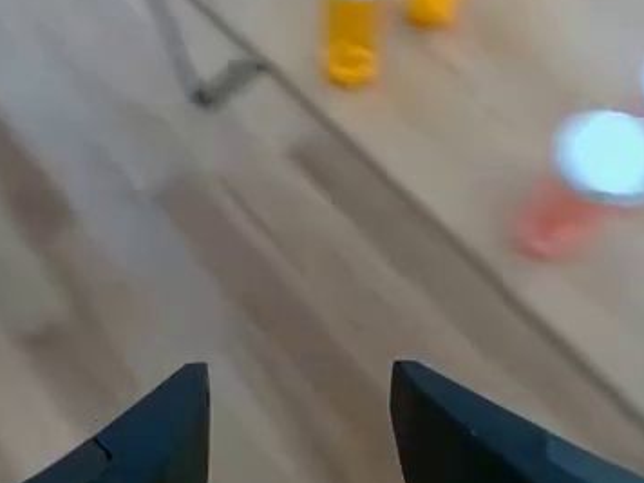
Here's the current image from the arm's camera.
**Question:** Estimate the distance between the camera and the white cap located at (614,160). A rough figure will do. Reply in plain English.
**Answer:** The z-distance from the camera to the white cap located at (614,160) is 23 cm.

**Question:** vertical offset of the white cap located at (614,160) from the tool axis in the end effector's frame? A rough figure will do. Reply in plain English.
**Answer:** The TCP, moving up or down in the tool frame to center on the white cap located at (614,160), needs to go 2 cm up.

**Question:** The white cap located at (614,160), relative to the gripper: left side or right side? Reply in plain English.
**Answer:** In this image, the white cap located at (614,160) sits on the gripper's right.

